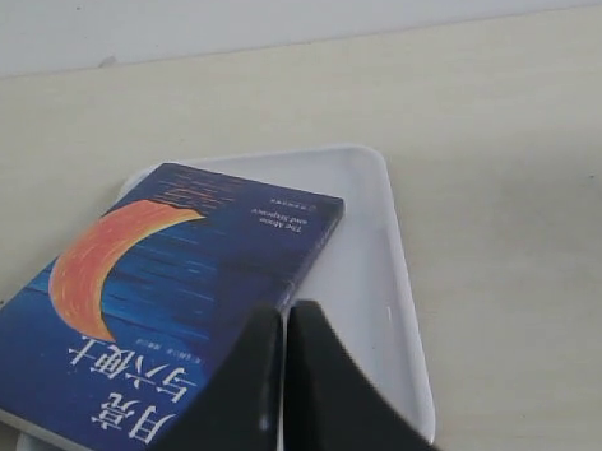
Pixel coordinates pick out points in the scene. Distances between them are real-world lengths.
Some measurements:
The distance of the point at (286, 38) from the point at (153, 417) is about 47.0 centimetres.
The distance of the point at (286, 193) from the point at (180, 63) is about 30.5 centimetres.
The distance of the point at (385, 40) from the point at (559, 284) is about 36.6 centimetres.
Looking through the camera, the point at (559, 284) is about 36.0 centimetres away.
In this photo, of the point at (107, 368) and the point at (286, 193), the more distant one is the point at (286, 193).
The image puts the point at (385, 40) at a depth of 64.3 centimetres.
